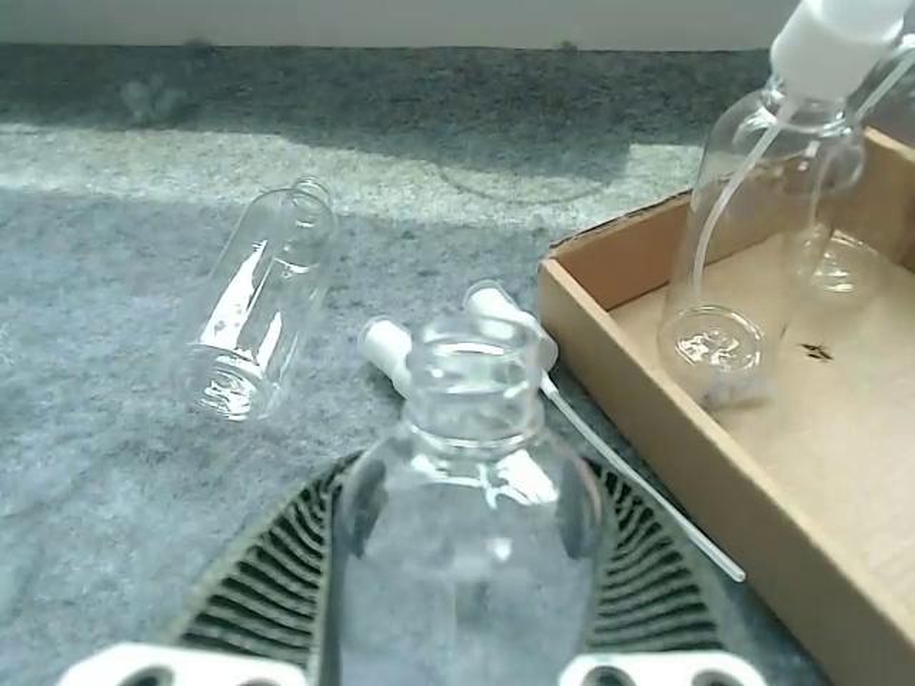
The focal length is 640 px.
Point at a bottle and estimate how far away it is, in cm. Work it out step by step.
Pixel: (787, 143)
Edges: (702, 161), (828, 212)
Span in the image = √((828 - 702)² + (212 - 161)²) = 136 px
Actual span ≈ 3.6 cm
Depth = focal length · actual span / span in the image = 640 · 3.6 / 136 = 16.9 cm
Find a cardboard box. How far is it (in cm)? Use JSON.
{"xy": [798, 482], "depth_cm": 20.3}
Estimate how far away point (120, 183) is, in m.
0.33
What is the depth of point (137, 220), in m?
0.31
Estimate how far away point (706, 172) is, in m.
0.19
